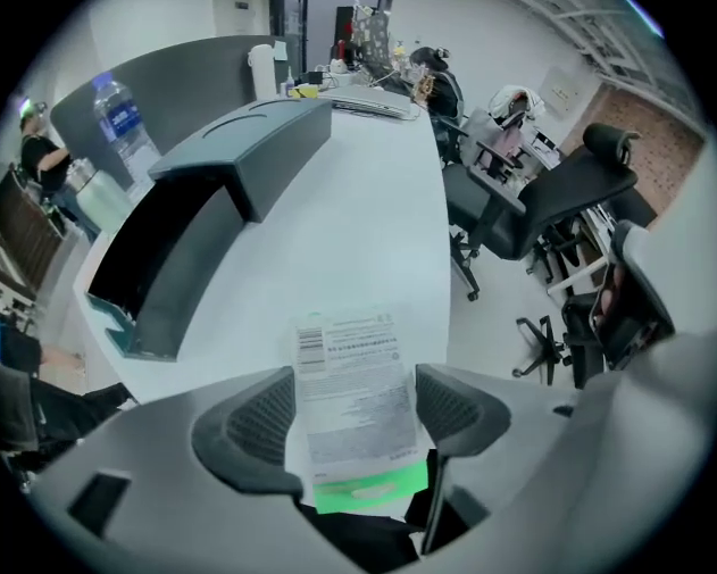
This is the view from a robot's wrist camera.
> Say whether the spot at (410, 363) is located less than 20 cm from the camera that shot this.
Yes
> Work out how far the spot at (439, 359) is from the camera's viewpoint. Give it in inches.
I'd say 4.8 in.
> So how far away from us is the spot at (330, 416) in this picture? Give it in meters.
Somewhere near 0.089 m.
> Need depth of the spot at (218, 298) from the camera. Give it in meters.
That's 0.118 m.
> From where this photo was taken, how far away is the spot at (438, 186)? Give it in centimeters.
I'd say 22.0 cm.
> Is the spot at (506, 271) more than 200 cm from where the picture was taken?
No
